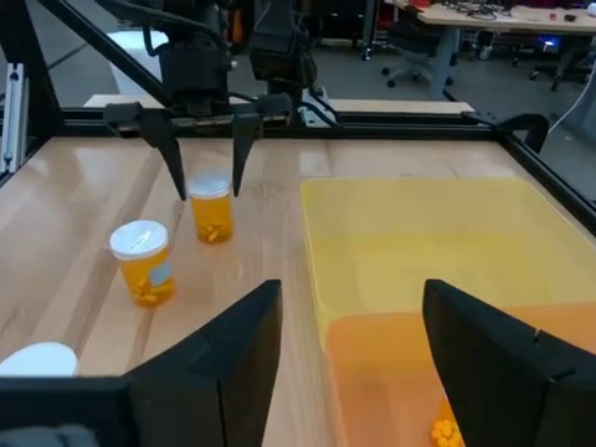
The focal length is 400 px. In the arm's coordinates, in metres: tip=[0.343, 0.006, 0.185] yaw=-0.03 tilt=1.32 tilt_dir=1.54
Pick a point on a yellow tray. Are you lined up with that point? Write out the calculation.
Yellow tray: at (476, 234)
Going straight down, the gripper lands: below the image
Offset right in the image ≈ 0.183 m
Offset up in the image ≈ 0.300 m
Image right, in the arm's axes = (cos(yaw), sin(yaw)) = (cos(-0.03), sin(-0.03)) = (1.000, -0.030)
Image up, in the arm's axes = (-sin(yaw), cos(yaw)) = (0.030, 1.000)
Move = offset right * image right + offset up * image up = 0.183 * (1.000, -0.030) + 0.300 * (0.030, 1.000) = (0.192, 0.295) m
New position = tip + move = (0.343, 0.006) + (0.192, 0.295) = (0.535, 0.301) m
Length of the move = sqrt(0.192^2 + 0.295^2) = 0.352 m
Lined up (within 0.02 m)? 0.352 >= 0.02, so no
